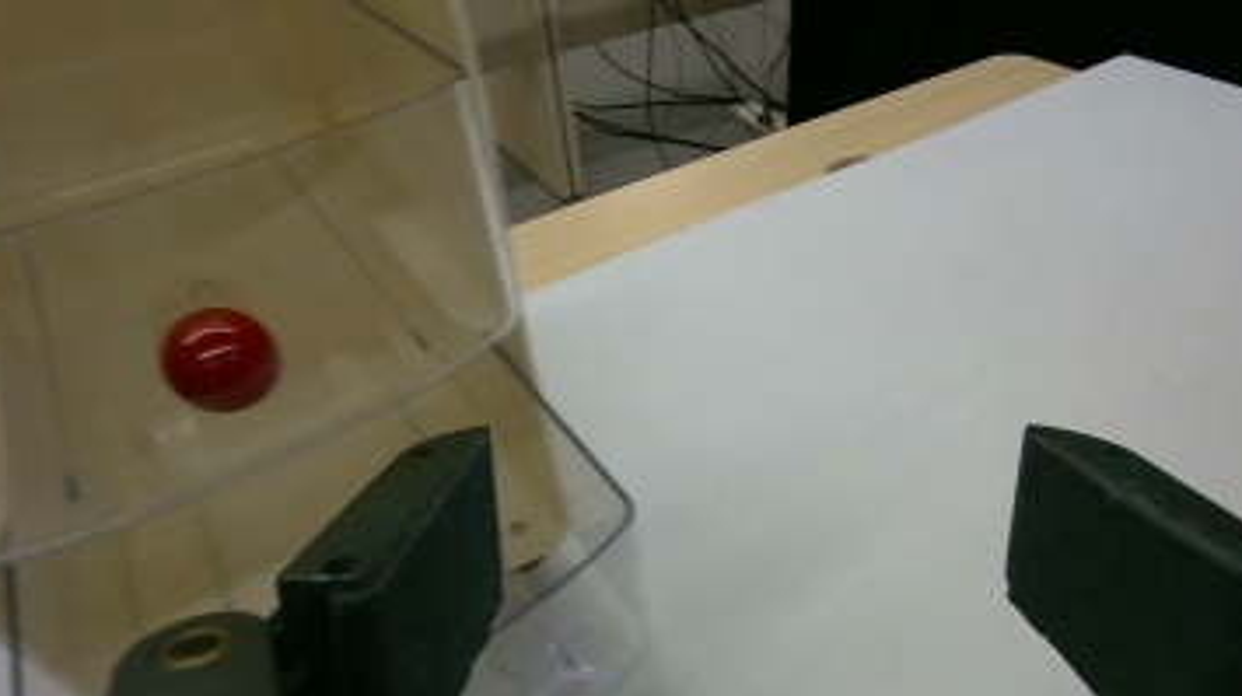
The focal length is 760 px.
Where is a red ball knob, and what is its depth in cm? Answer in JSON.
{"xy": [222, 358], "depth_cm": 12.3}
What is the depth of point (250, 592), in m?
0.236
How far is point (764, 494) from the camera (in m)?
0.282
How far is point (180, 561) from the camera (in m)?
0.244
